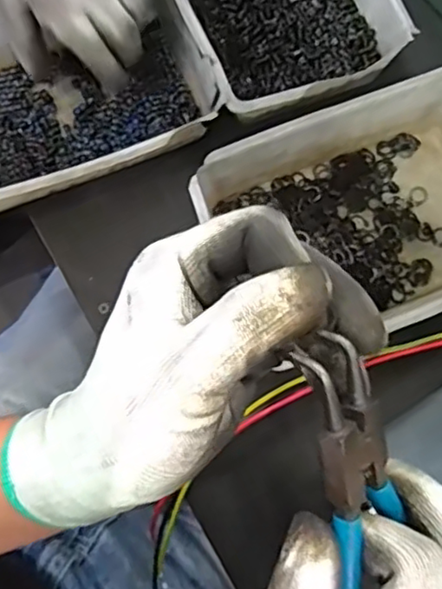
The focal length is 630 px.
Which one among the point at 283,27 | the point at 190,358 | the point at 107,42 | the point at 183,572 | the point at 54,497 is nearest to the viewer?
the point at 190,358

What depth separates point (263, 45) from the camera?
1.513ft

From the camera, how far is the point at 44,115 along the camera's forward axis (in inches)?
17.67

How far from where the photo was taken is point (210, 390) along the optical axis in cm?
21.1

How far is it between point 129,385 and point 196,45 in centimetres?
28.5

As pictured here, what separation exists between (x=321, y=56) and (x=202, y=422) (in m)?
0.330

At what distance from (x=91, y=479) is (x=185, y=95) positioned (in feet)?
1.015

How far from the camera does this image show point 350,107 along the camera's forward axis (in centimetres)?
40.4

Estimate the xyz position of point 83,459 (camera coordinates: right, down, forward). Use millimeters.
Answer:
(-52, 61, 238)

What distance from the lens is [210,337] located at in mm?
206

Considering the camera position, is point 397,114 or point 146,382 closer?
point 146,382

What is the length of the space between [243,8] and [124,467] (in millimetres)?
370

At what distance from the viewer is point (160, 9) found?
0.473 metres

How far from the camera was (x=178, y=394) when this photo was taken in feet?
0.697

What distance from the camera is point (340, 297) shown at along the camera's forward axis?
0.707ft

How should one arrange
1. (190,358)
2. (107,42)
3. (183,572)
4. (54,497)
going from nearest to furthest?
(190,358)
(54,497)
(107,42)
(183,572)

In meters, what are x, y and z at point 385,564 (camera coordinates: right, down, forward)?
(0.053, 0.086, 0.213)

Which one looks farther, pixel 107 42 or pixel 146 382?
pixel 107 42

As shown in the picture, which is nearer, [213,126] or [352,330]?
[352,330]

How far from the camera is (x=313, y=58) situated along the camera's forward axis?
17.89 inches

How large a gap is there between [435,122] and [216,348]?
0.326 meters

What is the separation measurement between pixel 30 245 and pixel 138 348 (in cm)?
103.0

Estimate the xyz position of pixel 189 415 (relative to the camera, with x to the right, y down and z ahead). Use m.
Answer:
(-0.011, 0.041, 0.215)
